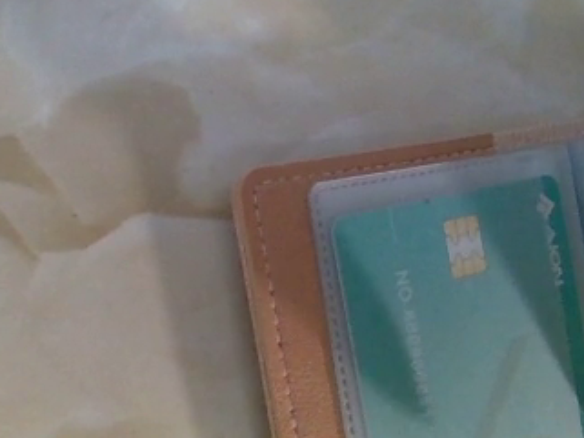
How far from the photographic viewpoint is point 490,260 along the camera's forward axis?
14.1 centimetres

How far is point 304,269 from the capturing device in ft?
0.41

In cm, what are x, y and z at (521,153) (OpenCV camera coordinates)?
(4.6, -1.3, 15.2)

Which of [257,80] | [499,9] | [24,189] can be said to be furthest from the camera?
[499,9]

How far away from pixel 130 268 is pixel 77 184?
0.02m

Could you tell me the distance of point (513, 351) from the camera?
0.14 m

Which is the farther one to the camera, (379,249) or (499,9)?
(499,9)

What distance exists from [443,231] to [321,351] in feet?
0.11

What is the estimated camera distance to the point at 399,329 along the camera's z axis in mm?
131

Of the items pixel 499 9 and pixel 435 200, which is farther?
pixel 499 9

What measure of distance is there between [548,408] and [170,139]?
90 millimetres

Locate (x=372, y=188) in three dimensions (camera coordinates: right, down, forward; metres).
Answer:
(0.014, -0.006, 0.134)

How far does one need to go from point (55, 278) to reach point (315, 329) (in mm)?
45

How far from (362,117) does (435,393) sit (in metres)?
0.05

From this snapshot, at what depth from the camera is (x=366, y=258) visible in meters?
0.13

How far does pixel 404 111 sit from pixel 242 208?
42 mm

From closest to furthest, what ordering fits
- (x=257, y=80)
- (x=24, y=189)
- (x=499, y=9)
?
1. (x=24, y=189)
2. (x=257, y=80)
3. (x=499, y=9)

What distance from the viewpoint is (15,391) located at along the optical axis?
10.8 centimetres

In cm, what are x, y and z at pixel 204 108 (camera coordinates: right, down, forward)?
(-1.6, -2.0, 12.6)

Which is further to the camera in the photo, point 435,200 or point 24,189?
point 435,200

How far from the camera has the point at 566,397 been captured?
0.485 feet

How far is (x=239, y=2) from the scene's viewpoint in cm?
13.1

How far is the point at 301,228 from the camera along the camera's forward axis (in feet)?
0.41
